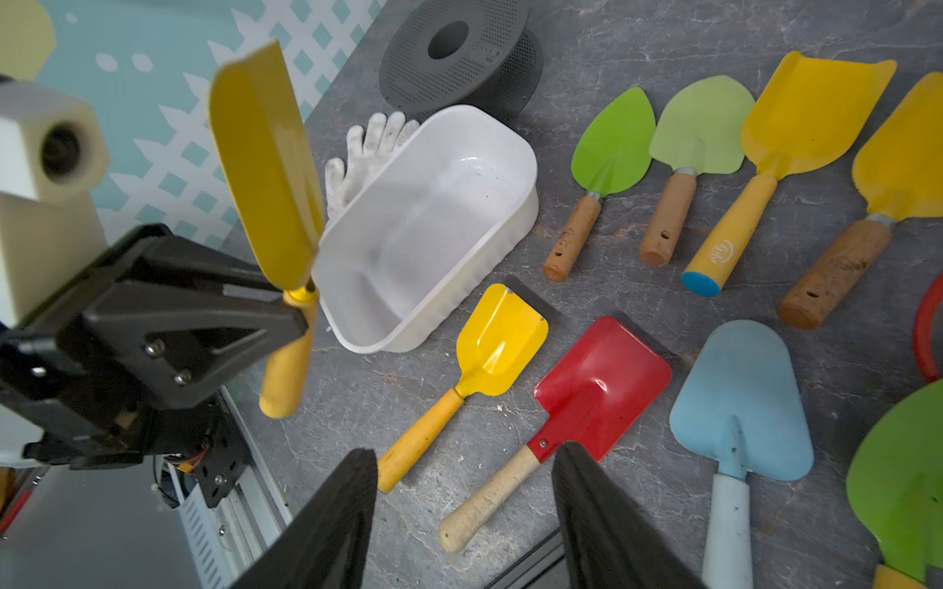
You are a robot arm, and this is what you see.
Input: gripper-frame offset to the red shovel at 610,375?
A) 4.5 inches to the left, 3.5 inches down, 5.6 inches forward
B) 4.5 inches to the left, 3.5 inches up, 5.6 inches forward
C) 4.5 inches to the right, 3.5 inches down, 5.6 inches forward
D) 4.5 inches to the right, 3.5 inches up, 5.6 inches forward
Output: C
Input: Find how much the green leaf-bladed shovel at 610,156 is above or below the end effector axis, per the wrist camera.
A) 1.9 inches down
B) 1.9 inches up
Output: B
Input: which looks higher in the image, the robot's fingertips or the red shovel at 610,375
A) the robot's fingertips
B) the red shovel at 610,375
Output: B
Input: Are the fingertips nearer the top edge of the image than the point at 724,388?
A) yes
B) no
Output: B
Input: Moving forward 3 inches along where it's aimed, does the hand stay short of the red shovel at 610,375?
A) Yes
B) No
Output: A
